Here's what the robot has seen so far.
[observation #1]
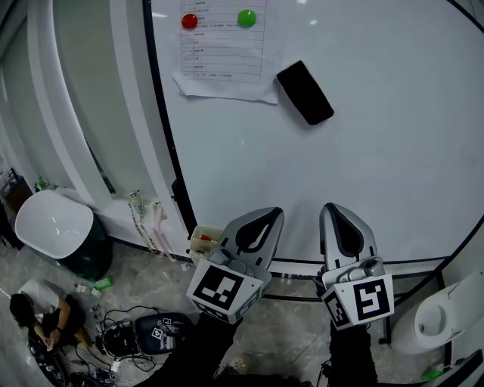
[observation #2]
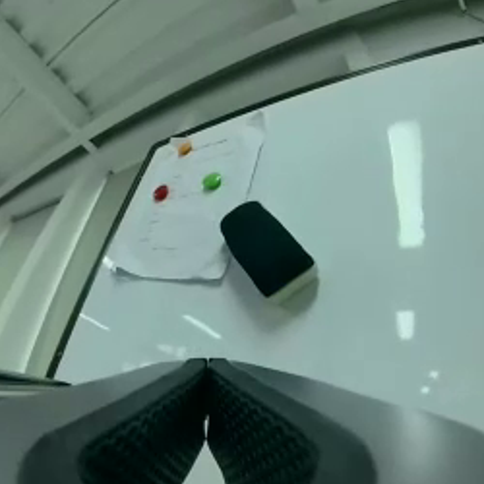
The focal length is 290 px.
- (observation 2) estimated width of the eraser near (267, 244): 0.054 meters
